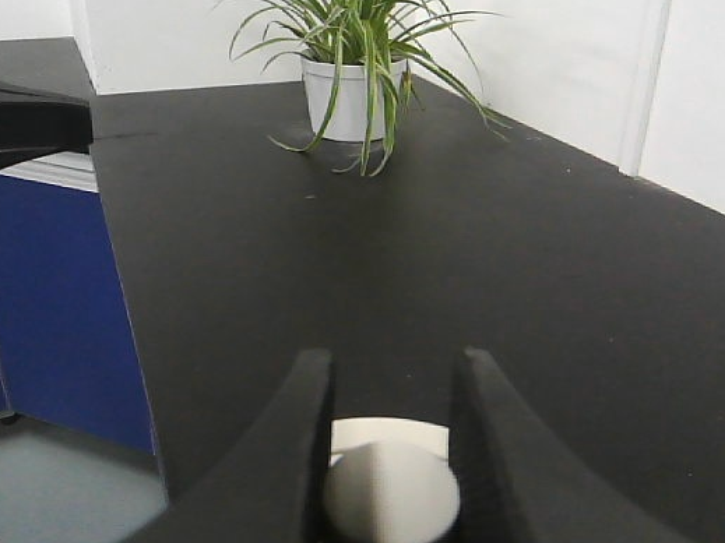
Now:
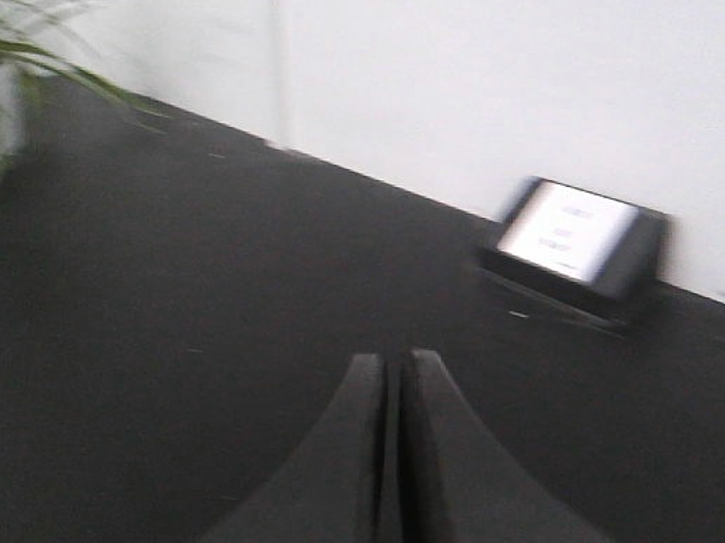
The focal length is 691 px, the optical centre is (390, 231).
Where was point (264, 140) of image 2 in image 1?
[609, 164]
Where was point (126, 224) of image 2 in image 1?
[503, 215]
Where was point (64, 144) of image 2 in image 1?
[426, 135]
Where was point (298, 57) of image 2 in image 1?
[678, 93]
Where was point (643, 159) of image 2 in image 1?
out of view
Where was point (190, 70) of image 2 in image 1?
[543, 88]
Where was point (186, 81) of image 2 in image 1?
[534, 97]
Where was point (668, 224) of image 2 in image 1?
out of view
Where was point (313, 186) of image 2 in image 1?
[673, 216]
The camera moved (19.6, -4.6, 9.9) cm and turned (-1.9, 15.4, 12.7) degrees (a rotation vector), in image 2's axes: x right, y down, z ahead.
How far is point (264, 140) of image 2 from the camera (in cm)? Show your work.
Same point in image 1: (609, 164)
Lens distortion: small
Corrected for the turn = (609, 164) rotated by (1.9, -15.4, -12.7) degrees = (397, 120)
Parallax in x = 397 - 264 = 133 px
Pixels from centre = 397 - 390 = 7 px
Depth = (focal length * move right - pixels from centre * move ahead) / parallax = (691 * 19.6 - 7 * 9.9) / 133 = (13543.6 - 69.3) / 133 = 13474.3 / 133 = 101.3 cm
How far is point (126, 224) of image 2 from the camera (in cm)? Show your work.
Same point in image 1: (503, 215)
Lens distortion: small
Corrected for the turn = (503, 215) rotated by (1.9, -15.4, -12.7) degrees = (309, 188)
Parallax in x = 309 - 126 = 183 px
Pixels from centre = 309 - 390 = -81 px
Depth = (focal length * move right - pixels from centre * move ahead) / parallax = (691 * 19.6 - (-81) * 9.9) / 183 = (13543.6 - (-801.9)) / 183 = 14345.5 / 183 = 78.4 cm
